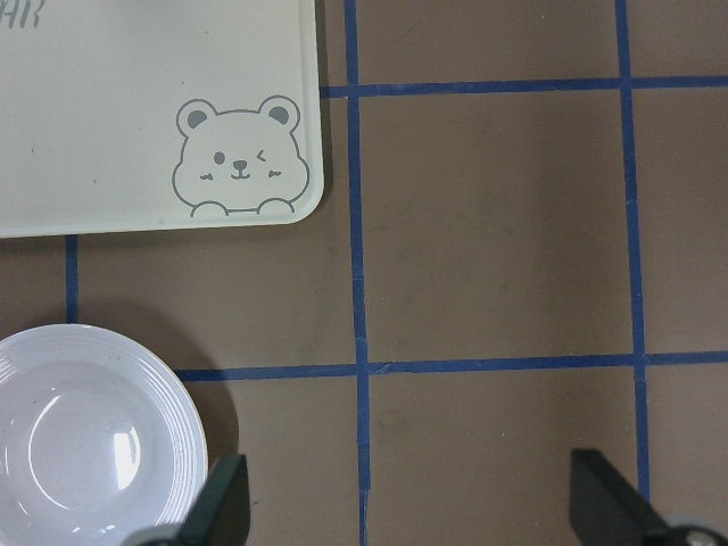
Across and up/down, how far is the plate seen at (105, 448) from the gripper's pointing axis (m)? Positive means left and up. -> 0.233, -0.121
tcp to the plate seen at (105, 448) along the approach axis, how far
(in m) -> 0.272
